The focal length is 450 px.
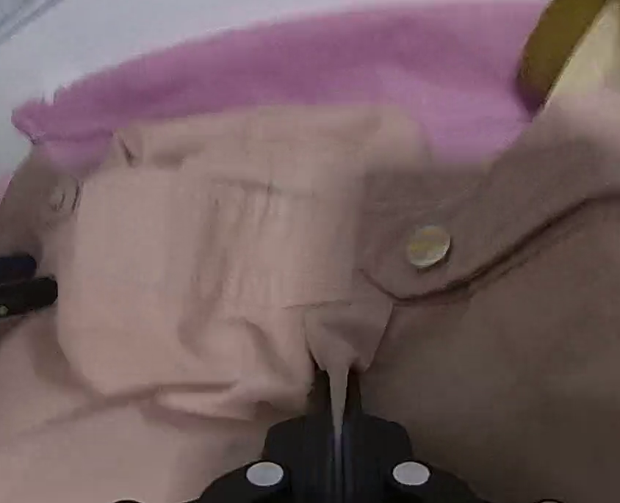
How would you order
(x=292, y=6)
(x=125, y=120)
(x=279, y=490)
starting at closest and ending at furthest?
(x=279, y=490), (x=292, y=6), (x=125, y=120)

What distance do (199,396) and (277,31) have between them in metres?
0.253

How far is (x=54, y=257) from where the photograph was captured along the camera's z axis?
0.218 meters

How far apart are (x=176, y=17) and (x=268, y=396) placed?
1.021ft

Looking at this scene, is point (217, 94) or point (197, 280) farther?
point (217, 94)

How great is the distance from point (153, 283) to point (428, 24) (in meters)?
0.224

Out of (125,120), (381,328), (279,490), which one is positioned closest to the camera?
(279,490)

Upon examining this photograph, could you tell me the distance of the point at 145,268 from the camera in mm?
147

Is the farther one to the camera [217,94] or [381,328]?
[217,94]

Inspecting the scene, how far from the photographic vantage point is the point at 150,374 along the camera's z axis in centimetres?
13.9

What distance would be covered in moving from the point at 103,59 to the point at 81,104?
0.193 ft

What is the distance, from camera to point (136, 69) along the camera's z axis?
353mm

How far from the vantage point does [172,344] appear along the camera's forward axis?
0.139 meters

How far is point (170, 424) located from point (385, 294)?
7.9 centimetres

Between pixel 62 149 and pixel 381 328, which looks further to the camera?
pixel 62 149

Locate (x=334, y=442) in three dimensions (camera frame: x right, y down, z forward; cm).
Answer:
(0.5, 4.0, 9.0)

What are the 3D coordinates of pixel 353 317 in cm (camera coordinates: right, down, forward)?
(1.3, 1.9, 13.0)

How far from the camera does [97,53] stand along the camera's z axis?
0.363m

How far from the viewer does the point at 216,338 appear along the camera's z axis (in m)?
0.138

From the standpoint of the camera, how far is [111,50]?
35.7 centimetres

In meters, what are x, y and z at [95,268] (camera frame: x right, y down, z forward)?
(-0.077, 0.005, 0.149)

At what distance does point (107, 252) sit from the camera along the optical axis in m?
0.150

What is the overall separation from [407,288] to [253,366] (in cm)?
5.1
